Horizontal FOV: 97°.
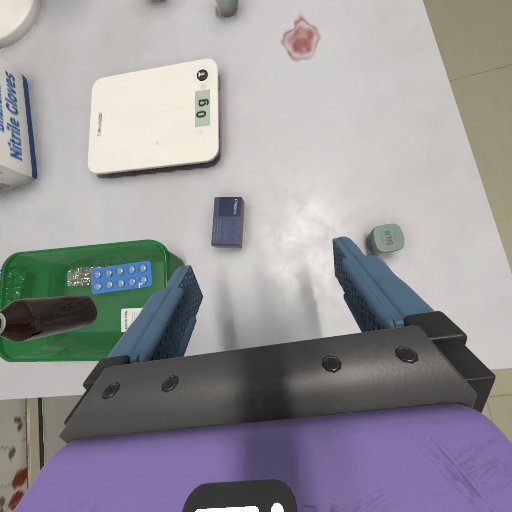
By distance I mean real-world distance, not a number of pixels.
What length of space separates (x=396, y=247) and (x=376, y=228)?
0.103ft

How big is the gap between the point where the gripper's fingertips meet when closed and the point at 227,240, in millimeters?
164

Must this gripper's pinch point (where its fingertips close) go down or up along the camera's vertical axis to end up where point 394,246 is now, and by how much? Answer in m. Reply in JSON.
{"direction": "up", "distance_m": 0.021}

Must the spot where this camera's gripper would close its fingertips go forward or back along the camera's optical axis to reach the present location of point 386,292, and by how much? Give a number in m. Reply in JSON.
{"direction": "back", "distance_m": 0.066}

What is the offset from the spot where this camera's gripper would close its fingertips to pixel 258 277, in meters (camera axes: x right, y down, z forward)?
(-0.001, 0.021, 0.163)

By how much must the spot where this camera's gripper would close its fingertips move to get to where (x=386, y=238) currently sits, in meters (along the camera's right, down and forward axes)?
(0.150, -0.030, 0.112)

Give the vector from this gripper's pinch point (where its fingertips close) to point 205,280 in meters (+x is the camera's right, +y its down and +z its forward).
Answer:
(-0.079, 0.027, 0.174)

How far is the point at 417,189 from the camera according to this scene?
11.70 inches

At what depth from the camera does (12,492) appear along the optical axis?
0.430m

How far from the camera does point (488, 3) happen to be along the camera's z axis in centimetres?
92.6

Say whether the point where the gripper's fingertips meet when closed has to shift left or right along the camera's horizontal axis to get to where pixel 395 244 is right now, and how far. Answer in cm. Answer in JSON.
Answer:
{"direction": "right", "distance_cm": 16.0}

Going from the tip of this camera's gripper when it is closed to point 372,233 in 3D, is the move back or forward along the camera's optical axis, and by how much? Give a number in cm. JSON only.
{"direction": "forward", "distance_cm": 11.7}

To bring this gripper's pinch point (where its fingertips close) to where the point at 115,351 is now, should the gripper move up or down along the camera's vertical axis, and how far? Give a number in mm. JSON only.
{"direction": "down", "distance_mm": 29}

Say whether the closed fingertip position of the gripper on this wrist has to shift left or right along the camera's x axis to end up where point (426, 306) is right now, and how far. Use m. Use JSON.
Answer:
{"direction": "right", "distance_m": 0.054}

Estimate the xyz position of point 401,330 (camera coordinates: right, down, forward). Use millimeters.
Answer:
(39, 20, 60)

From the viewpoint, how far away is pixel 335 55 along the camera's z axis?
0.335 meters

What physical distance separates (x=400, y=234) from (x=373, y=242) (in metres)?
0.030

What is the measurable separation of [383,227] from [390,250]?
29 mm

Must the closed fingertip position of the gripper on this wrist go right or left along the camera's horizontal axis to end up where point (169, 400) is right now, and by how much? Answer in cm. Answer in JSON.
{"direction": "left", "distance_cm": 2.7}

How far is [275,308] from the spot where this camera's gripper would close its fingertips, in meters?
0.168
